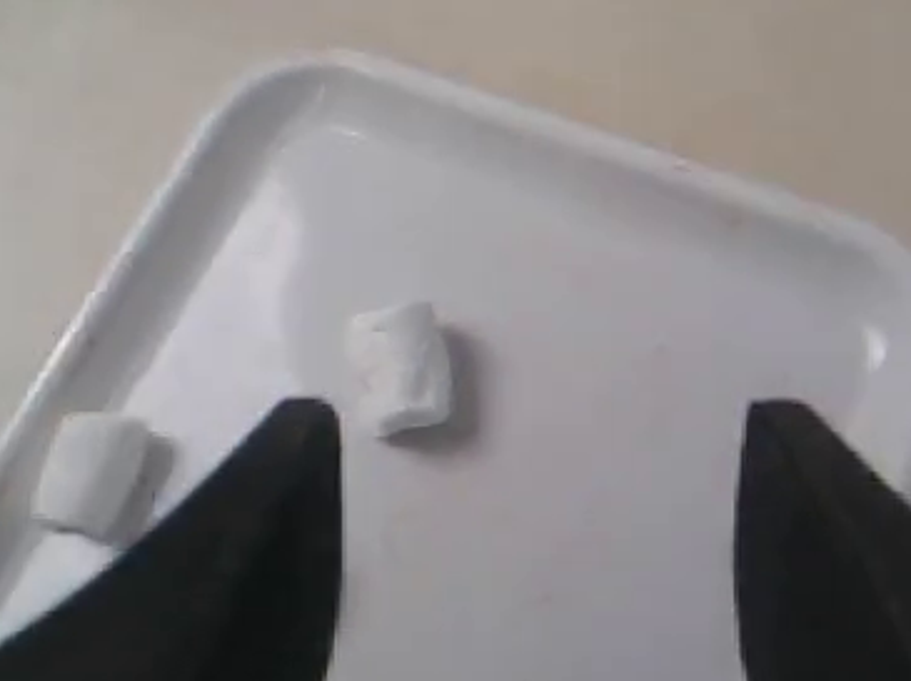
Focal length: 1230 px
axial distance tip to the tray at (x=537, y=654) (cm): 10.2
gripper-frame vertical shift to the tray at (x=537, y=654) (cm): down 11.3
